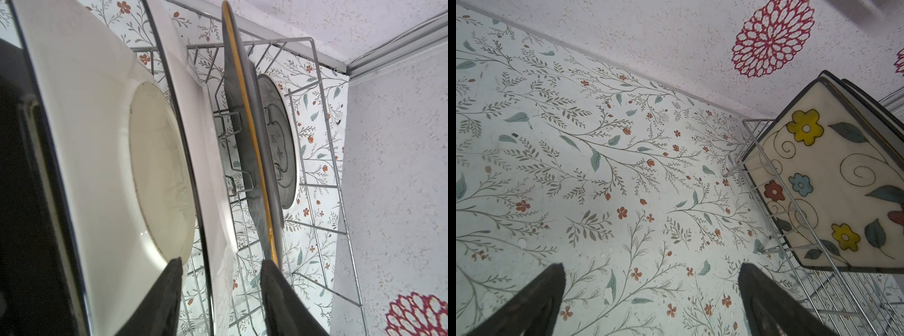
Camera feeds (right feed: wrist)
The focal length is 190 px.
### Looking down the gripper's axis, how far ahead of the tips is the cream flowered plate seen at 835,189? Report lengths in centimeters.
14.5 cm

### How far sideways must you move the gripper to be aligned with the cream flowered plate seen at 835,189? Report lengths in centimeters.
24.4 cm right

